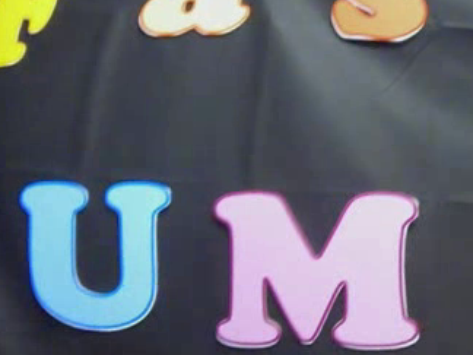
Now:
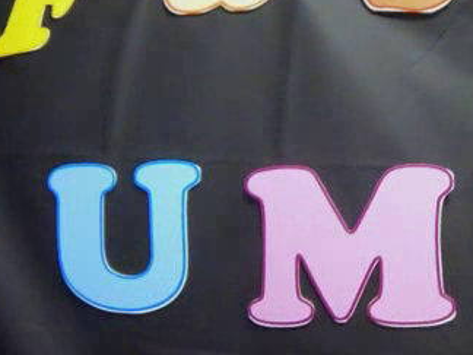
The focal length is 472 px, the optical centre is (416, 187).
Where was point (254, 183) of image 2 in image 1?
[223, 207]
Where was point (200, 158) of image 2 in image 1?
[171, 180]
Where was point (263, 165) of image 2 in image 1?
[232, 190]
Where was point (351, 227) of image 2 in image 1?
[317, 251]
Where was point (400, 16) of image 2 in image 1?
[370, 44]
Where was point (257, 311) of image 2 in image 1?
[225, 332]
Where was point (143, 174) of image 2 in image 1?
[115, 195]
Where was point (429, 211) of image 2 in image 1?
[394, 237]
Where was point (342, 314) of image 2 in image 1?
[307, 336]
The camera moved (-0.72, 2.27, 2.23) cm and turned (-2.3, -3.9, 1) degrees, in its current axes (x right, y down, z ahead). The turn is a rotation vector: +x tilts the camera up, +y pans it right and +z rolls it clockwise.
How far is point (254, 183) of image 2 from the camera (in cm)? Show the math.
Same point in image 1: (223, 207)
Lens distortion: too large to triangulate
Depth by eye ≈ 81.0 cm
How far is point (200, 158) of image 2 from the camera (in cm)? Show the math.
Same point in image 1: (171, 180)
Lens distortion: too large to triangulate
Depth by eye ≈ 80.7 cm
